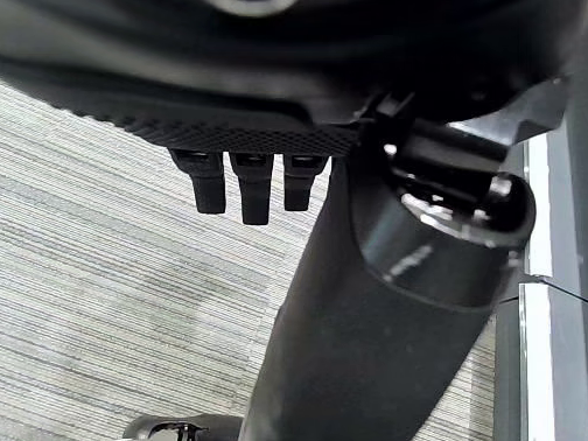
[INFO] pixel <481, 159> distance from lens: 6.1 centimeters
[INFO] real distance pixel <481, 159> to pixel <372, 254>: 2.5 centimeters
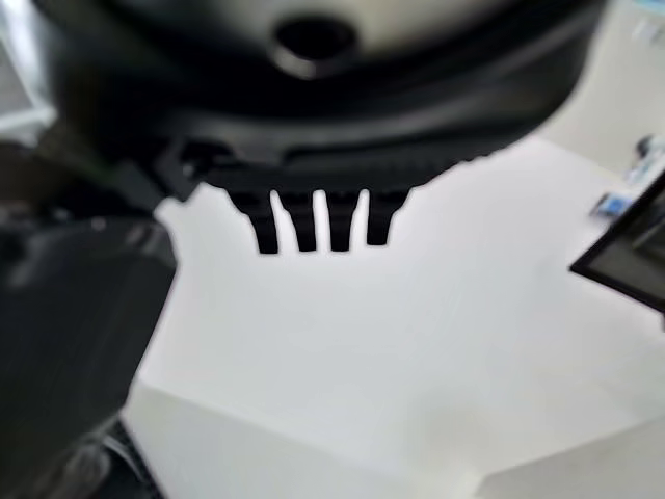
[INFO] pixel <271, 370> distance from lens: 64.1 centimeters
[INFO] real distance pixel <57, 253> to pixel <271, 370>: 63.8 centimeters
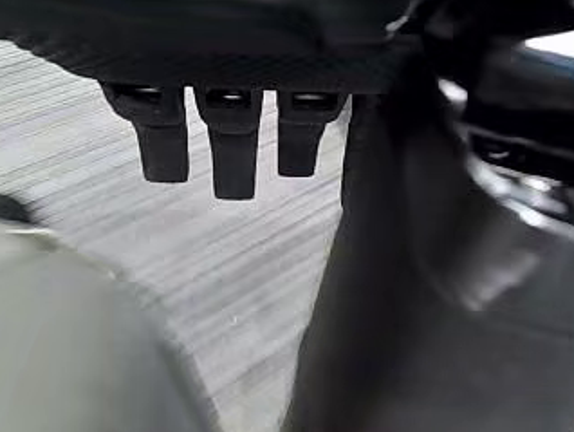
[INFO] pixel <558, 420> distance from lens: 6.7 centimeters
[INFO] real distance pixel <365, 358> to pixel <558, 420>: 2.4 centimeters
